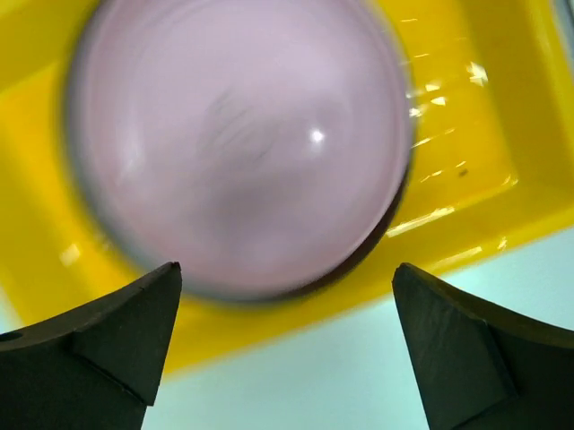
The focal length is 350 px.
Work out how far the pink plate @ 238,144 is from the camera's viewpoint. Give it in cm.
20.6 cm
Distance from camera to the bin @ 466,179: does it exceed 10 cm? Write 1 for yes and 0 for no.
1
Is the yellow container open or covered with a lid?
The yellow container is open at the top.
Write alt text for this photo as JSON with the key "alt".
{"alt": "A blurry view past two dark gripper fingers of a round, pale pink plate-like object in a yellow tray on a pale surface."}
how far away is point 323,221 from the camera in this shot
Give it in cm.
20.4 cm
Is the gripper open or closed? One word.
Open
